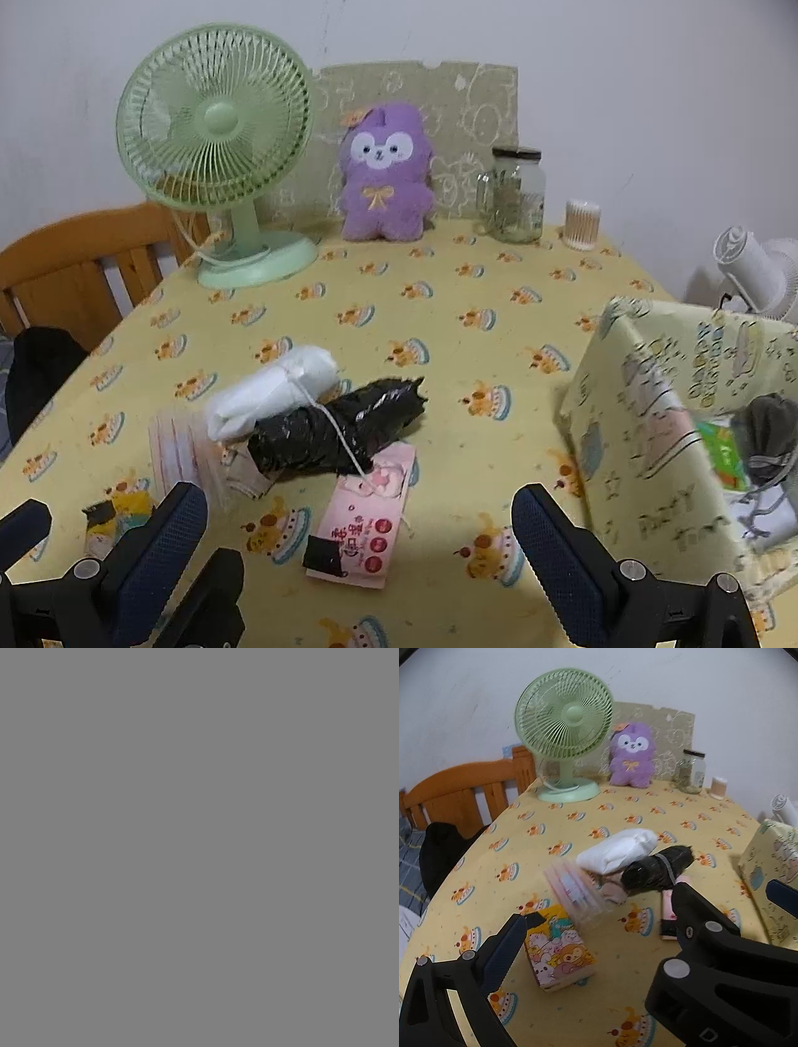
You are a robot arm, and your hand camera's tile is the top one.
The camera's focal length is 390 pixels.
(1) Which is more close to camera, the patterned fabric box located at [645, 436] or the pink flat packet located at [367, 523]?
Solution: patterned fabric box
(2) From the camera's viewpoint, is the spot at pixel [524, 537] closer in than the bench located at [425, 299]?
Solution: Yes.
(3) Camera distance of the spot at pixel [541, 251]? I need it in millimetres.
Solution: 523
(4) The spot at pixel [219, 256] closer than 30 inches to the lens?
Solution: Yes.
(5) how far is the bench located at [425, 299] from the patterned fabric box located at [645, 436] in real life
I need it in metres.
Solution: 0.286
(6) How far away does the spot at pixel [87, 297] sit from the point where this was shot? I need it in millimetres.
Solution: 687
